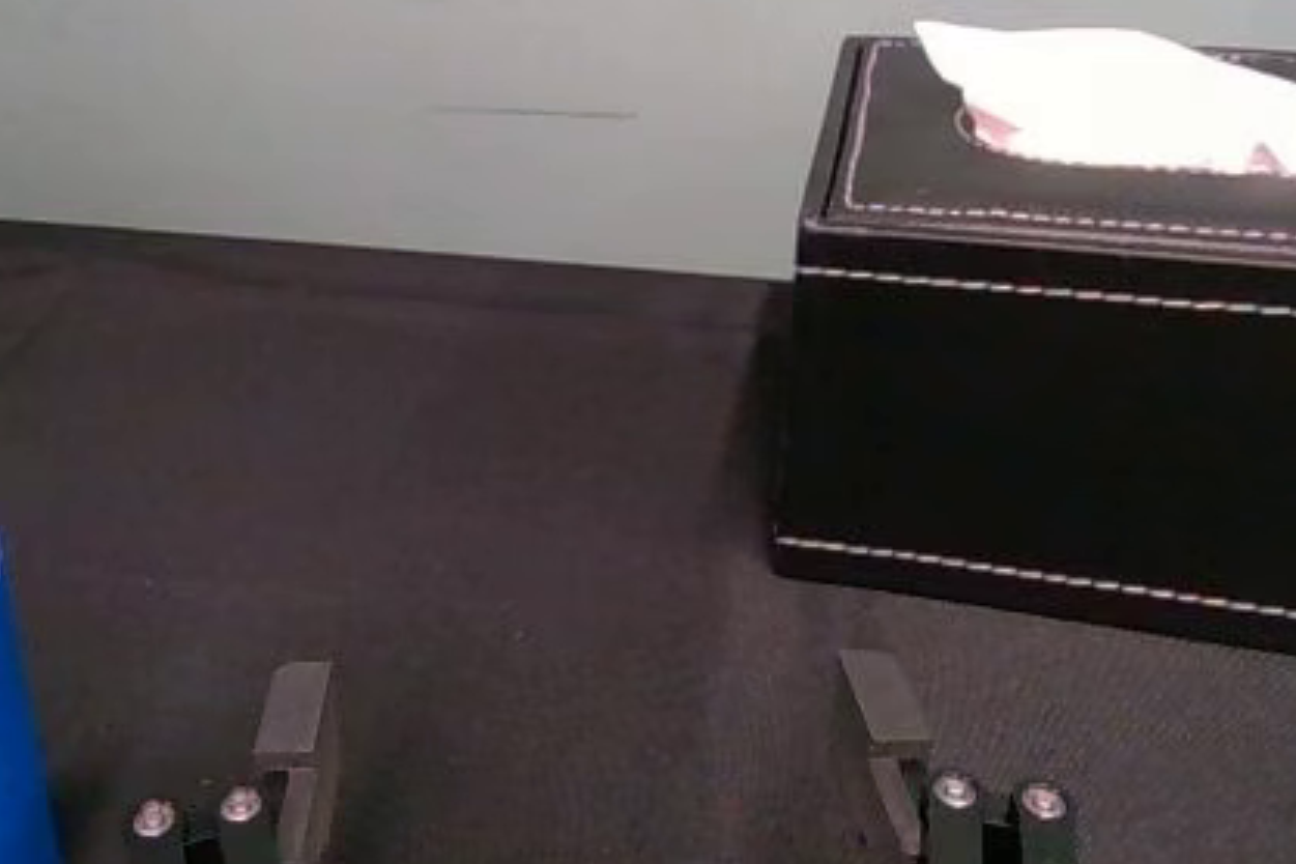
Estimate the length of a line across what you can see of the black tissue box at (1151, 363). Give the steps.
Real size ≈ 10.1 cm
Opposite edges: (1110, 622), (1182, 174)
Apparent size = √((1182 − 1110)² + (622 − 174)²) = 454 px
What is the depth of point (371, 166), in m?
0.752
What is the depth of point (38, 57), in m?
0.785
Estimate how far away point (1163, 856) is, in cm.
22.6
